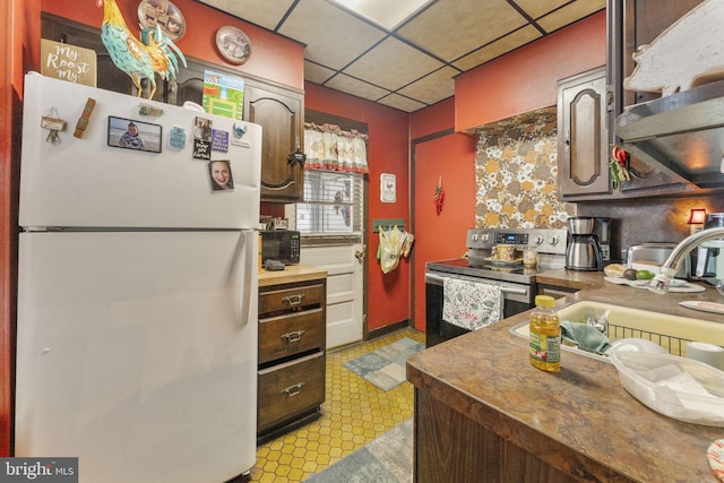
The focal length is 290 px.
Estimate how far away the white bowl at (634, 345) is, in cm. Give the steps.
Edges: (607, 352), (668, 351)
Physical span ≈ 14.5 cm
Span in the image = √((668 - 607)² + (352 - 351)²) = 61 px
Distance from the camera = focal length × physical span / span in the image = 290 × 14.5 / 61 = 68.9 cm
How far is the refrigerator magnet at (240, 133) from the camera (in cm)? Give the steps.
Edges: (241, 121), (241, 147)
Physical span ≈ 11.5 cm
Span in the image = 147 - 121 = 26 px
Distance from the camera = focal length × physical span / span in the image = 290 × 11.5 / 26 = 128.3 cm
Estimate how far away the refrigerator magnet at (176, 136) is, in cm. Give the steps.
Edges: (177, 126), (177, 149)
Physical span ≈ 9.2 cm
Span in the image = 149 - 126 = 23 px
Distance from the camera = focal length × physical span / span in the image = 290 × 9.2 / 23 = 116.0 cm
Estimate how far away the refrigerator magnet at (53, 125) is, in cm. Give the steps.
Edges: (53, 107), (53, 144)
Physical span ≈ 12.0 cm
Span in the image = 144 - 107 = 37 px
Distance from the camera = focal length × physical span / span in the image = 290 × 12.0 / 37 = 94.1 cm
